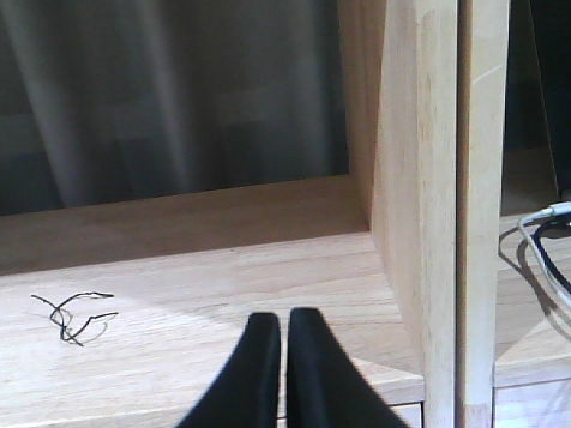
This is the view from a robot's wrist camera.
### Which is farther out, the point at 313,403 or the point at 133,154?
the point at 133,154

### Which has the larger depth value, the point at 428,225 or the point at 250,369?
the point at 428,225

### I'd like the distance from the camera to the point at 264,308.
41.4 centimetres

### If you measured straight from the point at 313,403 to the point at 133,154 with a ruler, what would you get?
61.7 centimetres

### Please verify whether the lens is less than 160 centimetres from the point at 156,176. True or false?
true

